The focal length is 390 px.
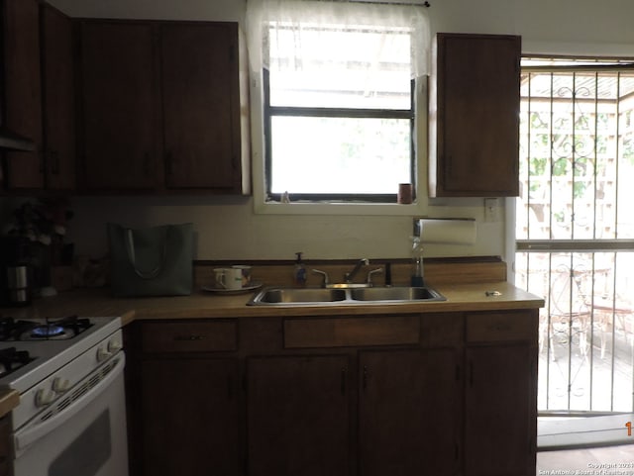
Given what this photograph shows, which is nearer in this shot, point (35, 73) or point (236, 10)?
point (35, 73)

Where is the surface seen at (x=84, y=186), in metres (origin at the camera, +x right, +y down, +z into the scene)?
(-1.13, -0.25, 1.88)

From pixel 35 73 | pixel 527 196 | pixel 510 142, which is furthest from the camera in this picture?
pixel 527 196

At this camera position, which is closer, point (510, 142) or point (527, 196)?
point (510, 142)

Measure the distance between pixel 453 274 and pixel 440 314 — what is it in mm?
557

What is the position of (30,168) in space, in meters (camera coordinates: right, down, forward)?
(-1.19, -0.29, 1.60)

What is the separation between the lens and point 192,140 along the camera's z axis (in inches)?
74.7

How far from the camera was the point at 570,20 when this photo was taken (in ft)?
7.46

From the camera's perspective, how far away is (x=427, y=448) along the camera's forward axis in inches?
68.1

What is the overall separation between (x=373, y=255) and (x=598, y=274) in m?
1.46

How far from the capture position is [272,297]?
2.03 metres

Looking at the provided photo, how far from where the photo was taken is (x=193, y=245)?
219 centimetres

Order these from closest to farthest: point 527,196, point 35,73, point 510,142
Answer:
point 35,73 < point 510,142 < point 527,196

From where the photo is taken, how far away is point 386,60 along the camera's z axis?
7.30 ft

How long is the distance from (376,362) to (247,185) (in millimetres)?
1122

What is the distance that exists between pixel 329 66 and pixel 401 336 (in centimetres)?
152

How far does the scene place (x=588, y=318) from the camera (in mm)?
2459

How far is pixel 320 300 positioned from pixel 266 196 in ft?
2.29

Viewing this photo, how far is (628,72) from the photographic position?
7.64 ft

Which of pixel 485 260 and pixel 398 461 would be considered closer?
pixel 398 461

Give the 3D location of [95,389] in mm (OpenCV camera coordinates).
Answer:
(-728, 498, 1270)

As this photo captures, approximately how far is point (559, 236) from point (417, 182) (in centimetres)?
96

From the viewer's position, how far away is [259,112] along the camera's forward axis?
218cm
